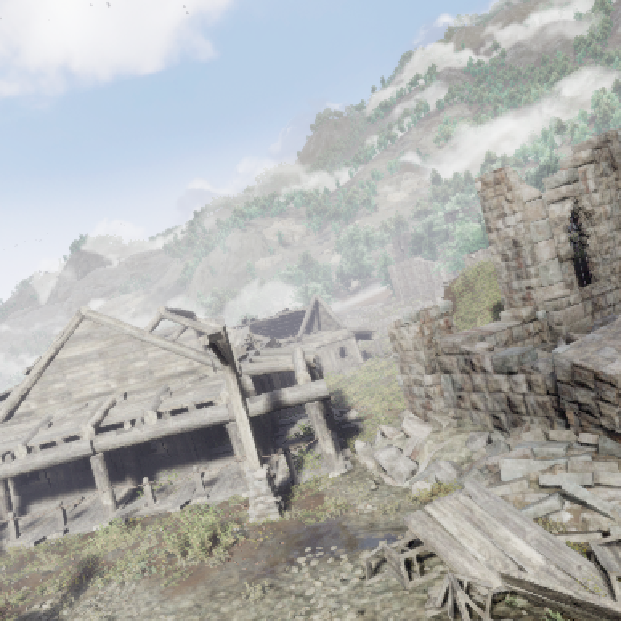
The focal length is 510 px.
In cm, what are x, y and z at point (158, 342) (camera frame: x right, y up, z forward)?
(-516, -116, 1675)

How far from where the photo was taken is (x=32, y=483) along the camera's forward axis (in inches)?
642

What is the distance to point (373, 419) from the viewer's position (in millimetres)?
17883

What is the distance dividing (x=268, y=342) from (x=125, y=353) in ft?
35.7

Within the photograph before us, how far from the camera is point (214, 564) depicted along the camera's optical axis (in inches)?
408

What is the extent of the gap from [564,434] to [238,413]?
22.9 ft

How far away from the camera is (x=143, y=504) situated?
1417 cm

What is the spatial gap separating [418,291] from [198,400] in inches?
2632

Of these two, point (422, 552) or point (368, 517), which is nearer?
point (422, 552)

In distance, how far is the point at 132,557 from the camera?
11530 millimetres

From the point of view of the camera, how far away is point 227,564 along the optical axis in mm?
10241

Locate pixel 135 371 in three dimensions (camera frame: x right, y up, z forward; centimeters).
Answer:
(-598, -215, 1682)

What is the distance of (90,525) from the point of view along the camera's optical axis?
1396 centimetres

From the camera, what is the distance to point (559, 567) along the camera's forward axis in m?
7.31

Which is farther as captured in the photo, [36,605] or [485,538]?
[36,605]

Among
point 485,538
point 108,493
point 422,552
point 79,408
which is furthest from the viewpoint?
point 79,408

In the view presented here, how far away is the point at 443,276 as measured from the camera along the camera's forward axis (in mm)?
73862

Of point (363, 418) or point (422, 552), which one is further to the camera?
point (363, 418)

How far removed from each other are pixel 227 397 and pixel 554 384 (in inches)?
331

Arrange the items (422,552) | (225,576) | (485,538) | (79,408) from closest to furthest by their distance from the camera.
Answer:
(485,538)
(422,552)
(225,576)
(79,408)

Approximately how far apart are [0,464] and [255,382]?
27.5ft

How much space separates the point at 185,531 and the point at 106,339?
7893 mm

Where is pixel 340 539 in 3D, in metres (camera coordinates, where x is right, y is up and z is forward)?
(0.59, -4.73, 10.22)
